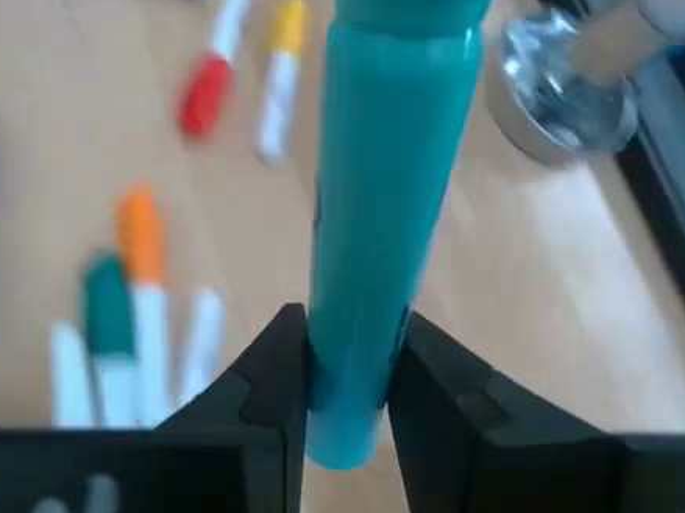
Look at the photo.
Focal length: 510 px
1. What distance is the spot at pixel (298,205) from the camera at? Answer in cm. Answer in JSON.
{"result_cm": 22.4}
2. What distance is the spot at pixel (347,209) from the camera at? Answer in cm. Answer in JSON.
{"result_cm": 6.4}
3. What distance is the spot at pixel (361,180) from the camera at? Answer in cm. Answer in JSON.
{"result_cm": 6.1}
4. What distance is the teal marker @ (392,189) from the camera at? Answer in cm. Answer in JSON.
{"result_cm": 6.1}
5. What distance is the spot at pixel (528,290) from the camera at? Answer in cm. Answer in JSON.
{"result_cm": 28.1}
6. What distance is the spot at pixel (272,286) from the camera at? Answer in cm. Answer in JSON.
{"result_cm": 20.7}
